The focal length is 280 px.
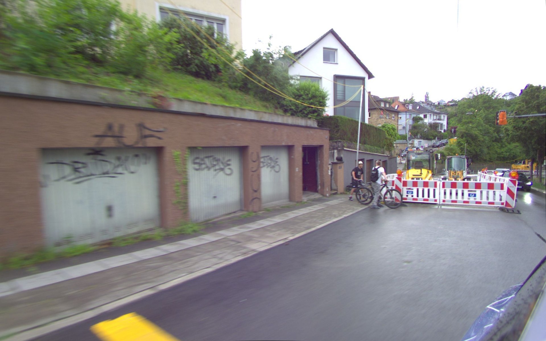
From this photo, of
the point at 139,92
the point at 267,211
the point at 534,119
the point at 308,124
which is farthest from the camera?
the point at 534,119

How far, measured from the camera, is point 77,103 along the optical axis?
15.7 feet

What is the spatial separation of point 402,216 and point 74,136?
8.73 metres

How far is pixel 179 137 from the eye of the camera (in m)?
6.53

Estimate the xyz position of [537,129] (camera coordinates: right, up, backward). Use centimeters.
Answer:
(2349, 322, -2473)

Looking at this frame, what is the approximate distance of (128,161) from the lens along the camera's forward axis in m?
5.86

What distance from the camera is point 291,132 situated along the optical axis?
10646 millimetres

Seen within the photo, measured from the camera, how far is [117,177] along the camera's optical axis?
18.6 feet

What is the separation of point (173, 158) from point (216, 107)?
2.39 metres

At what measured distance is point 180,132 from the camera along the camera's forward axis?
21.4 feet

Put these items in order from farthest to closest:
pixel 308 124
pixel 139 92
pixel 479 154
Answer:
pixel 479 154
pixel 308 124
pixel 139 92

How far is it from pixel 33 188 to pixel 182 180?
2.76 metres

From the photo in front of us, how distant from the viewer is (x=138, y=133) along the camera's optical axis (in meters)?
5.74

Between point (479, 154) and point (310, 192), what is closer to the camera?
point (310, 192)

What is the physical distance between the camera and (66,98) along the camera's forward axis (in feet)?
16.7

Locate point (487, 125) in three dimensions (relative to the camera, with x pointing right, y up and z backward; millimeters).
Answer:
(47738, 8831, -61707)

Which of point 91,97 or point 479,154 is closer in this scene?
point 91,97

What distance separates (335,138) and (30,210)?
14.7 metres

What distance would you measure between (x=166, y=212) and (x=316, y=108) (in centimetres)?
1233

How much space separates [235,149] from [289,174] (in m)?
3.27

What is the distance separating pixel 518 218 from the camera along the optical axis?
846 cm

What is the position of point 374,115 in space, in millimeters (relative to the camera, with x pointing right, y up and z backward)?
(25155, 11951, -67659)
